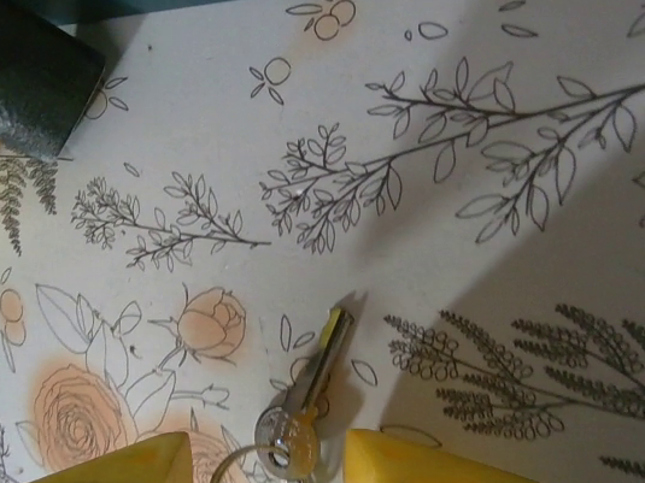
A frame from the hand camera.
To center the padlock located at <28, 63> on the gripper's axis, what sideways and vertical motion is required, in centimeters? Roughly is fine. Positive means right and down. [-5, -7]
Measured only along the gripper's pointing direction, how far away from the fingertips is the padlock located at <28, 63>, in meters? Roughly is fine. 0.04
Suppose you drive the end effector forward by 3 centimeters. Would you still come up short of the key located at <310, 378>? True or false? False
